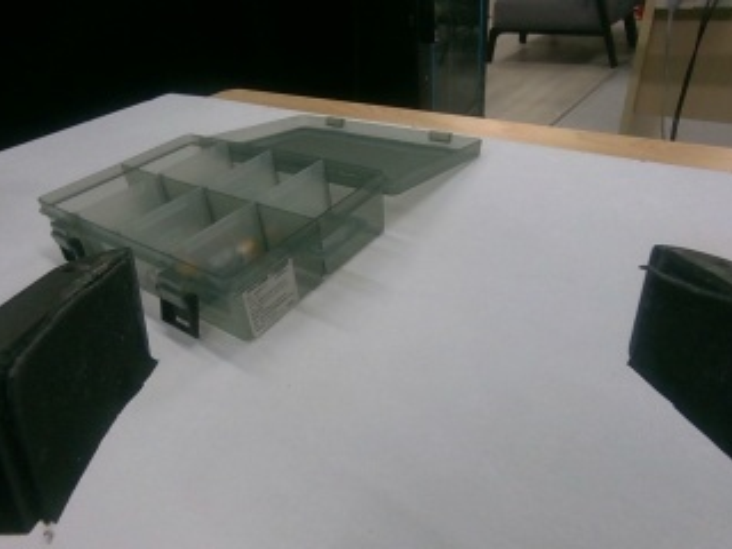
depth from camera for the spot at pixel x=479, y=124 -> 0.527 m
Can you tell how far the spot at pixel x=467, y=122 is from the camera? -> 0.533 m
How far is the spot at pixel x=566, y=49 from me, looking through this camera? -> 3.401 m
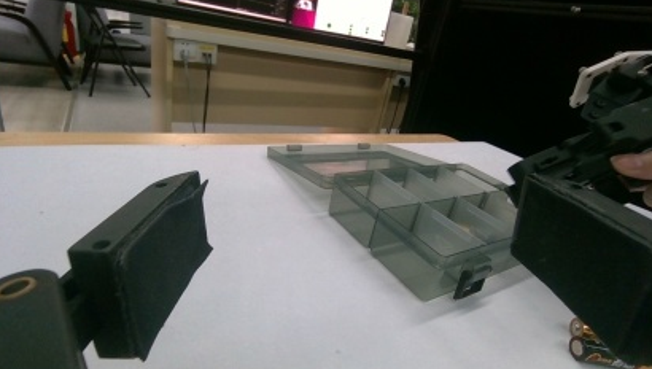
depth from camera for the spot at pixel x=341, y=207 -> 0.308 m
Can you tell how far the spot at pixel x=23, y=67 is from the camera? -> 2.967 m
How far is the spot at pixel x=202, y=349 from me, looking through this camera? -> 0.176 m
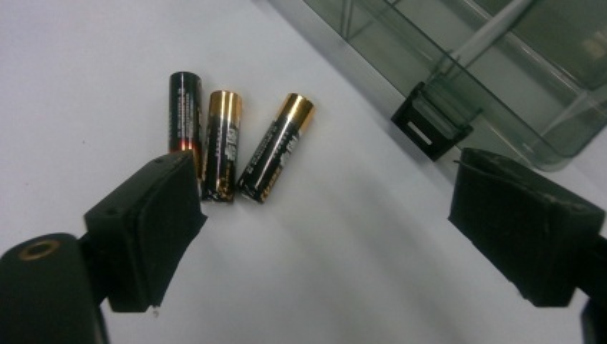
depth from camera for the spot at pixel x=506, y=320 -> 0.123 m
Can you tell how far the spot at pixel x=444, y=111 is from the camera? -> 0.113 m
How far is the spot at pixel x=191, y=273 from me, looking through this camera? -> 0.130 m
